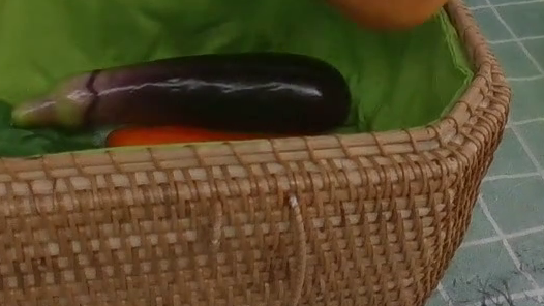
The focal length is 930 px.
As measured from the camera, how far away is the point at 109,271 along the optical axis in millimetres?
352

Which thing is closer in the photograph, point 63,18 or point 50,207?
point 50,207

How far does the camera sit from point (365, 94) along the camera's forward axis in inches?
18.37

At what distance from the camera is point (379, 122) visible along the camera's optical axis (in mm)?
458

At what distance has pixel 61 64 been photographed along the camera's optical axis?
47.7 centimetres

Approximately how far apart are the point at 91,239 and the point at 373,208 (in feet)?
0.35

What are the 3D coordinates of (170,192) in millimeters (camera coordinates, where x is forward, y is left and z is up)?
(343, 37, -14)

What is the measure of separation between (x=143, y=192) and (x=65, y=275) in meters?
0.04

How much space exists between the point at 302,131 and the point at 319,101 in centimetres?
1.8

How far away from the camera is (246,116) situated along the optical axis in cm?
45.6

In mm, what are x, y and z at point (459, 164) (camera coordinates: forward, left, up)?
(360, -73, -5)

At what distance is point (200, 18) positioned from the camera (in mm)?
470

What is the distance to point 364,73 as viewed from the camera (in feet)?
1.52

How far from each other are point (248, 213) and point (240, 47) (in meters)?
0.15

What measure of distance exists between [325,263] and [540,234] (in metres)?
0.18

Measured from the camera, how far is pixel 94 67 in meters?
0.48

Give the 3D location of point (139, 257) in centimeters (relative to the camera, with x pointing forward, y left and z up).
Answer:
(35.1, 4.9, -3.9)

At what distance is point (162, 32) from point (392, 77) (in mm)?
118

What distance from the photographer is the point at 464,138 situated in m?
0.36
